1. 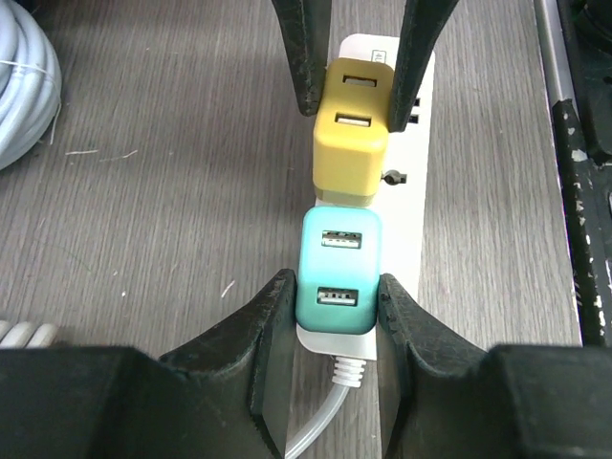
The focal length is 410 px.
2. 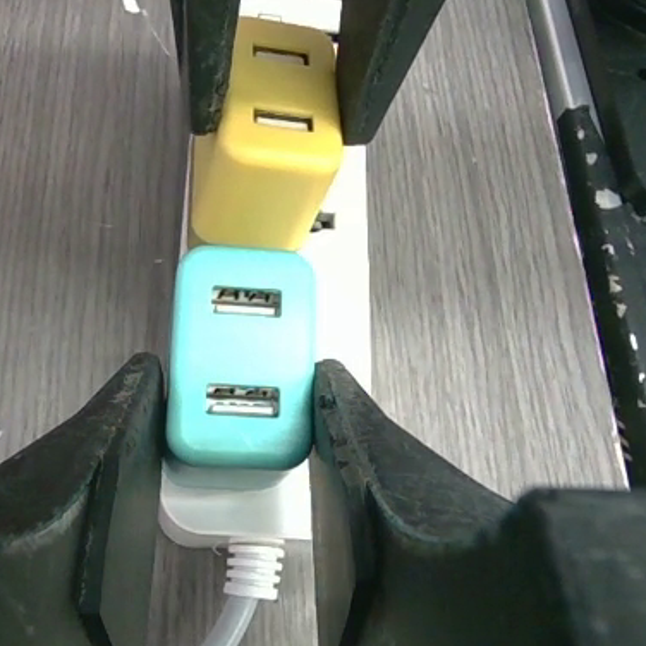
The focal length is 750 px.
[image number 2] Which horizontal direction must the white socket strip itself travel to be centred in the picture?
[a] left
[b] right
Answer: b
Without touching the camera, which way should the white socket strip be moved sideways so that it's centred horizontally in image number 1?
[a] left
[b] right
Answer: a
